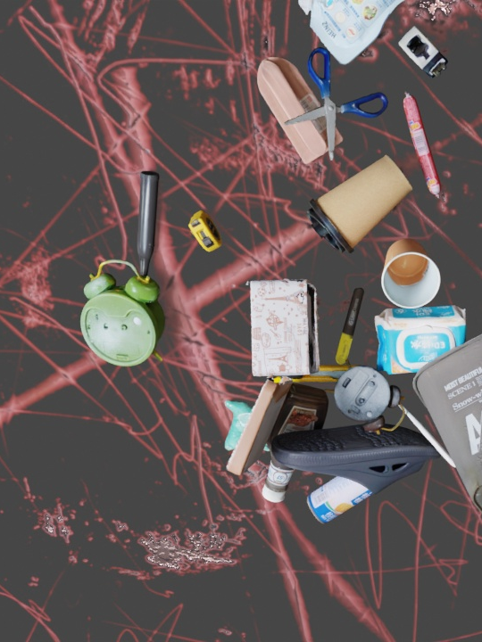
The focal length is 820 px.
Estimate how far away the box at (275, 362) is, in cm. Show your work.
Edge pixels: (266, 280), (240, 476)
Actual size parallel to the image plane ≈ 27.4 cm
Apparent size = √((266 − 240)² + (476 − 280)²) = 198 px
Depth = focal length × actual size / apparent size = 820 × 27.4 / 198 = 113.5 cm
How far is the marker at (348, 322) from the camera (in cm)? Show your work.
Edge pixels: (357, 288), (341, 366)
Actual size parallel to the image plane ≈ 12.0 cm
Apparent size = √((357 − 341)² + (366 − 288)²) = 80 px
Depth = focal length × actual size / apparent size = 820 × 12.0 / 80 = 123.0 cm
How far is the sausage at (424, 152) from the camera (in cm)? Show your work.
Edge pixels: (405, 92), (436, 197)
Actual size parallel to the image plane ≈ 15.3 cm
Apparent size = √((436 − 405)² + (197 − 92)²) = 109 px
Depth = focal length × actual size / apparent size = 820 × 15.3 / 109 = 115.1 cm
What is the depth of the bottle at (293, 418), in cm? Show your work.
Edge pixels: (314, 386), (268, 501)
Actual size parallel to the image plane ≈ 19.2 cm
Apparent size = √((314 − 268)² + (501 − 386)²) = 124 px
Depth = focal length × actual size / apparent size = 820 × 19.2 / 124 = 127.0 cm
